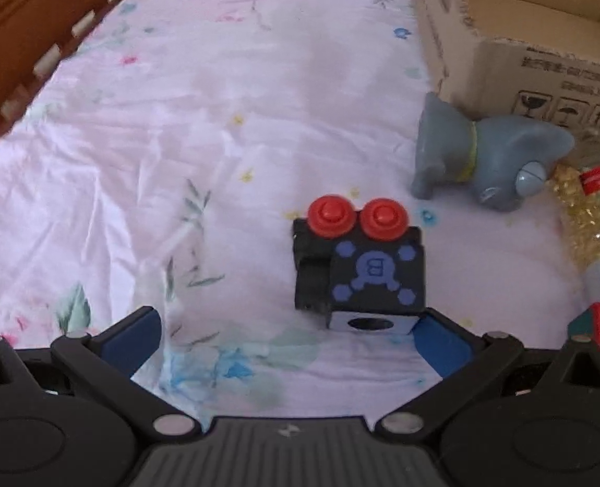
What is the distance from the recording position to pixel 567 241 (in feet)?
0.548

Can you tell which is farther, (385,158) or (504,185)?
(385,158)

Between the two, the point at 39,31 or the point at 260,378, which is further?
the point at 39,31

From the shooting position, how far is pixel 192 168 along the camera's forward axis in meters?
0.196

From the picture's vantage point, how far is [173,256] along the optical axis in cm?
16.9

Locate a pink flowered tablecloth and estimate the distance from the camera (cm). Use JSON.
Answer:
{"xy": [188, 102], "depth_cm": 22.6}

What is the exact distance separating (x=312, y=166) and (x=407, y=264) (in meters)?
0.081

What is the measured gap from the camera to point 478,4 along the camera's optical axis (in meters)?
0.282

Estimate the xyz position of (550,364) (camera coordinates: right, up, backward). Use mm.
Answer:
(64, -32, -81)

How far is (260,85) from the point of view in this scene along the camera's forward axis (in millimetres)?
229

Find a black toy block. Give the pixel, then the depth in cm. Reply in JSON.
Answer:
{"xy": [360, 269], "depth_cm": 13.7}

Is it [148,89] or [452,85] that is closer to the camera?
[452,85]

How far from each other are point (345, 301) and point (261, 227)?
0.063 meters

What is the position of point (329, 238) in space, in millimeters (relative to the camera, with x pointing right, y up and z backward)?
(11, 2, -145)

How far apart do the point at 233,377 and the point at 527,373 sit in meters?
0.104

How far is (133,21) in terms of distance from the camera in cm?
30.3

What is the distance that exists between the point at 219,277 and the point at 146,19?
28.7cm

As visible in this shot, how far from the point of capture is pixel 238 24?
0.912 ft

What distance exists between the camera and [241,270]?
0.167 meters
